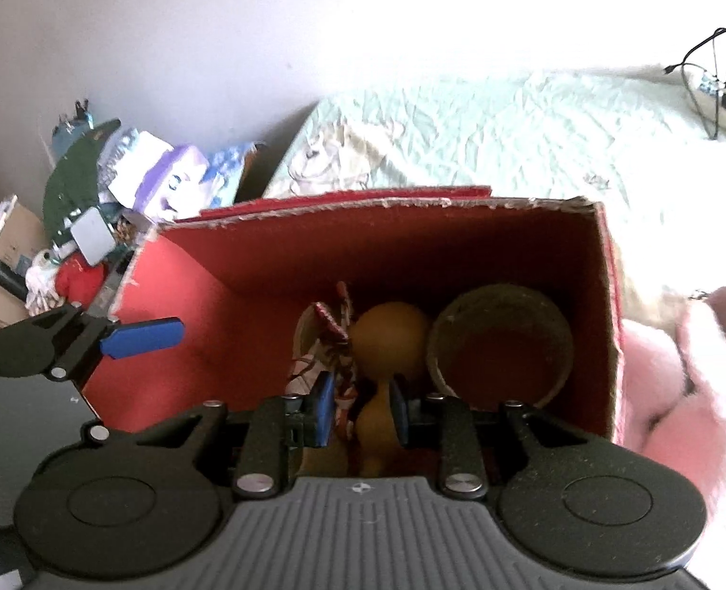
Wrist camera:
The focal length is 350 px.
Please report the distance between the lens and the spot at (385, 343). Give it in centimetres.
approximately 19.2 cm

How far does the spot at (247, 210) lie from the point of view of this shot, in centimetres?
approximately 18.4 cm

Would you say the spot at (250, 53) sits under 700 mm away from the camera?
yes

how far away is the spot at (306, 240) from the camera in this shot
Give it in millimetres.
approximately 190 mm

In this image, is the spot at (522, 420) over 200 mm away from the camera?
no

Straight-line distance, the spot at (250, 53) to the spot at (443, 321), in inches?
approximately 18.7 in

